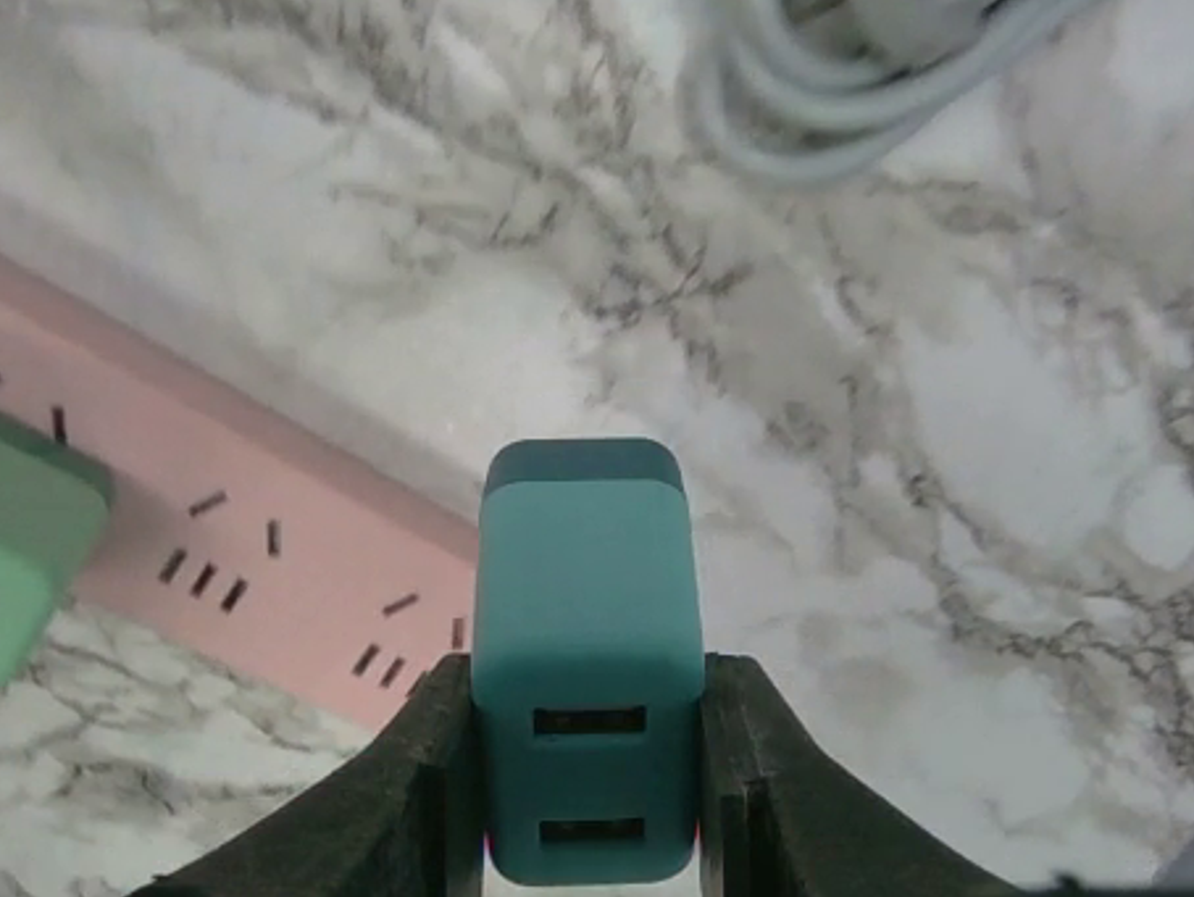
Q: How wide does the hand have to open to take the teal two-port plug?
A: Approx. 25 mm
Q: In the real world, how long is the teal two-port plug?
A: Approx. 57 mm
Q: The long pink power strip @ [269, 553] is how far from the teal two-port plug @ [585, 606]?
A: Approx. 112 mm
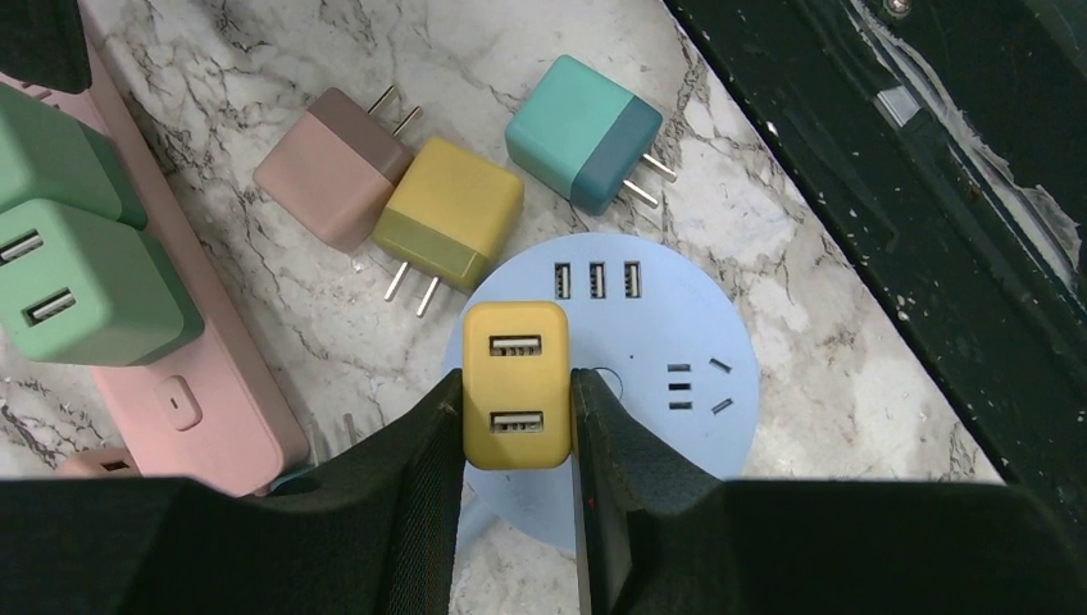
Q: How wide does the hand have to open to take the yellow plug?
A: Approx. 25 mm
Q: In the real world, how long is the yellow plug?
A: Approx. 40 mm
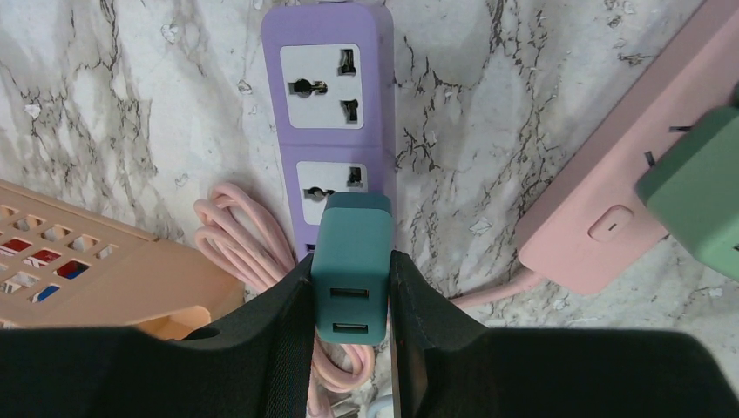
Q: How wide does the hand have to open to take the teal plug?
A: Approx. 24 mm
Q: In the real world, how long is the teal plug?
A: Approx. 57 mm
